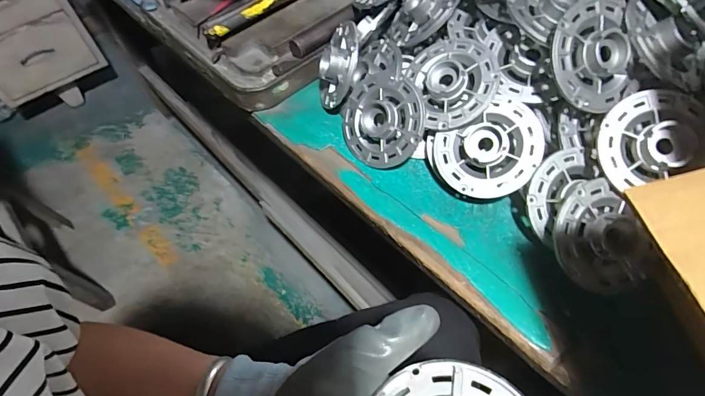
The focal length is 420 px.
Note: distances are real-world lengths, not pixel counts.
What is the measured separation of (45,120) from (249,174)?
3.517 ft

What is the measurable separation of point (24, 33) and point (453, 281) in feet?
5.179

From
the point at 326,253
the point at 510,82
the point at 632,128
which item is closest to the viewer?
the point at 632,128

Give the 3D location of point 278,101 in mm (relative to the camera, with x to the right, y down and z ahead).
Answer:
(-103, -134, 582)

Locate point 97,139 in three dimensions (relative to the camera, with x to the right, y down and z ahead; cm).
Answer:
(-93.6, -21.5, 153.9)

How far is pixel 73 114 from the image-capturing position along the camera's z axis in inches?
63.74

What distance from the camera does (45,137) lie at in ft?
5.146

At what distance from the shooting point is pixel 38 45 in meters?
1.369

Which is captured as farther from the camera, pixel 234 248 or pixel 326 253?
pixel 234 248

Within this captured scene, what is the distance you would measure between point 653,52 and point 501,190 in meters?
0.189

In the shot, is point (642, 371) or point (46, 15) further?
point (46, 15)

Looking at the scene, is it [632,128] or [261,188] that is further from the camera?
[261,188]

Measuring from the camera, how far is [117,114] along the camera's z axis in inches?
63.34

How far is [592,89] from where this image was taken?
0.418 m

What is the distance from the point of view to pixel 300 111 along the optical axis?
0.576 m

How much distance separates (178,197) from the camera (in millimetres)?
1375

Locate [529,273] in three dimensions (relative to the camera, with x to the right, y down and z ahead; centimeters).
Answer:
(18.1, 7.7, 43.0)

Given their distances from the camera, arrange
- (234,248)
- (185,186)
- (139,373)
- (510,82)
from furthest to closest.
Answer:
1. (185,186)
2. (234,248)
3. (510,82)
4. (139,373)

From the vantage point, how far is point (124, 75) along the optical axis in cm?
182.0

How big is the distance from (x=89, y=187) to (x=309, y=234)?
0.867m

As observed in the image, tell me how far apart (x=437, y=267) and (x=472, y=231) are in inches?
2.27

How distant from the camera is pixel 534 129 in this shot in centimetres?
43.9

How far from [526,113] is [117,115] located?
1.606 metres
